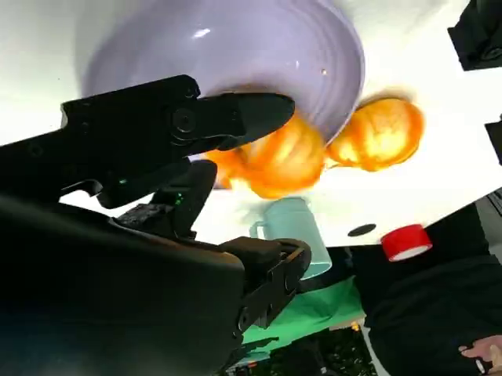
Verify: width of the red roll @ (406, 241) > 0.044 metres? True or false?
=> True
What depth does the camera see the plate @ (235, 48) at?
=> Depth: 0.202 metres.
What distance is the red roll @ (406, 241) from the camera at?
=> Looks like 0.649 metres.
